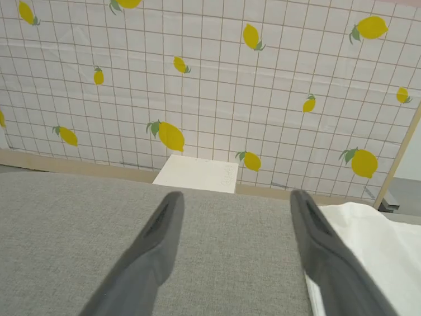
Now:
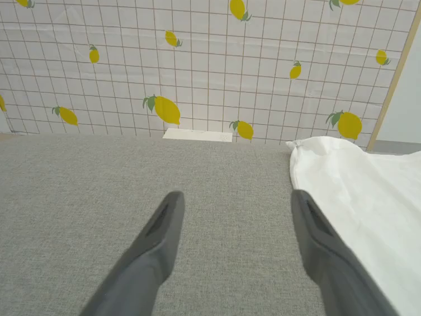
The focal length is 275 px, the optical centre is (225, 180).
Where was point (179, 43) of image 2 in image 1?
[187, 70]
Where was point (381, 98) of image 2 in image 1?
[400, 137]
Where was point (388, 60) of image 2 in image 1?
[409, 98]
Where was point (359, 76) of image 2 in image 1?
[377, 114]
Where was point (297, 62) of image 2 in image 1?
[311, 96]
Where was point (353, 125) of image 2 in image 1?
[368, 163]
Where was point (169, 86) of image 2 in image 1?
[175, 112]
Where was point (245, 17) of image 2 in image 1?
[258, 46]
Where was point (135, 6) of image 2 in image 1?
[143, 30]
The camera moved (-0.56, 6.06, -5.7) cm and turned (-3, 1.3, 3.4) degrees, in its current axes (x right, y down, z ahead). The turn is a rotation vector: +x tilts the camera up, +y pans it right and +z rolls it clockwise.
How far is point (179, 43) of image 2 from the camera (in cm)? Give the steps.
Same point in image 1: (187, 70)
Lens distortion: small
Without the rotation = (187, 70) rotated by (3, -1.3, -3.4) degrees = (173, 55)
Shift in y = 55 − 43 = 12 px
Pixels from centre = 55 − 180 = -125 px
Depth = (focal length × move down − pixels from centre × move ahead) ÷ shift = (275 × 6.06 − (-125) × (-5.7)) ÷ 12 = (1666.5 − 712.5) ÷ 12 = 954 ÷ 12 = 79.5 cm
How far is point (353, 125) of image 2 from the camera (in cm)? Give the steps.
Same point in image 1: (368, 163)
Lens distortion: small
Without the rotation = (368, 163) rotated by (3, -1.3, -3.4) degrees = (359, 141)
Shift in y = 141 − 125 = 16 px
Pixels from centre = 141 − 180 = -39 px
Depth = (focal length × move down − pixels from centre × move ahead) ÷ shift = (275 × 6.06 − (-39) × (-5.7)) ÷ 16 = (1666.5 − 222.3) ÷ 16 = 1444.2 ÷ 16 = 90.3 cm
